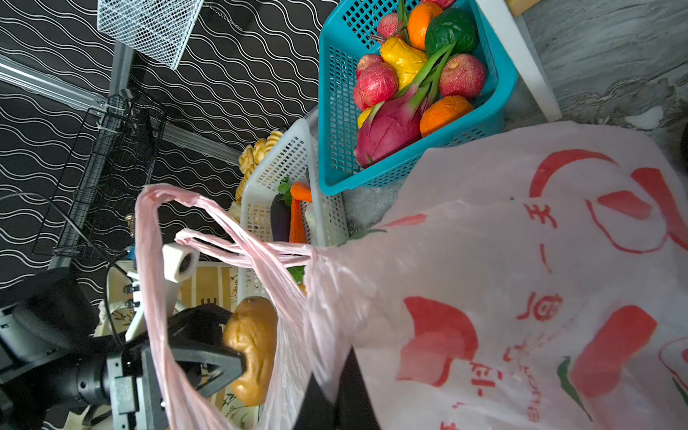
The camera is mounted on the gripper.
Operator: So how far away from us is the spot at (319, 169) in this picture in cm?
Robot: 39.9 cm.
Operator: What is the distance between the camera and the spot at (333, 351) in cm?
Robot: 8.2 cm.
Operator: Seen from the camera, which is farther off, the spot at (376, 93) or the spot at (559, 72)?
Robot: The spot at (376, 93).
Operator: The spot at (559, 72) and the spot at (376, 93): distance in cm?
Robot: 20.9 cm.
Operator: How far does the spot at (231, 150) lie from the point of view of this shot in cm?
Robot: 87.1 cm.
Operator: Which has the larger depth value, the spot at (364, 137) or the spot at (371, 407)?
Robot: The spot at (364, 137).
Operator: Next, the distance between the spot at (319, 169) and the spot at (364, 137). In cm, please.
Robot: 8.4 cm.
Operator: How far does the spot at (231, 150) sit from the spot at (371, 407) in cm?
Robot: 93.1 cm.
